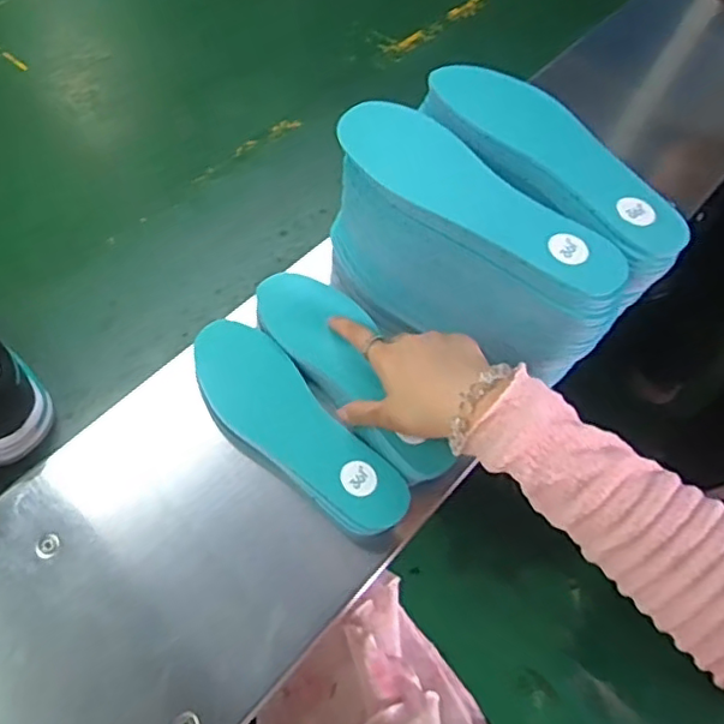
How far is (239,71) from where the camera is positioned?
0.85 m

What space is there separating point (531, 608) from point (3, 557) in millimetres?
979

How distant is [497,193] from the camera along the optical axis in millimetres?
526

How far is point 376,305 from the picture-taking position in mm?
634

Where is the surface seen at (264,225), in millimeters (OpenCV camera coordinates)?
(-106, -146, 686)

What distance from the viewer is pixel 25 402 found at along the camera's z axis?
491 millimetres

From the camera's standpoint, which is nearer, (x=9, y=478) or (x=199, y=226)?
(x=9, y=478)

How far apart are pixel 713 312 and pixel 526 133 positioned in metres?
1.05

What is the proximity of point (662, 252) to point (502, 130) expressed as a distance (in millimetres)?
148

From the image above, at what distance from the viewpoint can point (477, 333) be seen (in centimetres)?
57.1

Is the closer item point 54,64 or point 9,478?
point 9,478

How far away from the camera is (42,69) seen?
755mm

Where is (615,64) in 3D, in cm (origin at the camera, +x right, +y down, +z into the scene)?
(41.1, -50.8, 119.0)

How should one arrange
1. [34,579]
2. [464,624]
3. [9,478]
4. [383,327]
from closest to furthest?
[34,579] → [9,478] → [383,327] → [464,624]

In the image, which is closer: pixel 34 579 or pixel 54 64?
pixel 34 579

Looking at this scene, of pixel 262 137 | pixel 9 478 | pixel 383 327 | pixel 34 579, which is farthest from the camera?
pixel 262 137

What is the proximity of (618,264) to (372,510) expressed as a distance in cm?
24.6

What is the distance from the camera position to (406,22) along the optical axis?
1.24 meters

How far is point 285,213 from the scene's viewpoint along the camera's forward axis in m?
0.70

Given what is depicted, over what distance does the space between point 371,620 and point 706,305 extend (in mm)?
1081

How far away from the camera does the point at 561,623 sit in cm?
123.7

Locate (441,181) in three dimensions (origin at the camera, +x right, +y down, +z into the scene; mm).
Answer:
(55, -140, 521)

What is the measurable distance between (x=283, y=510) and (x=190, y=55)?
63.1 centimetres
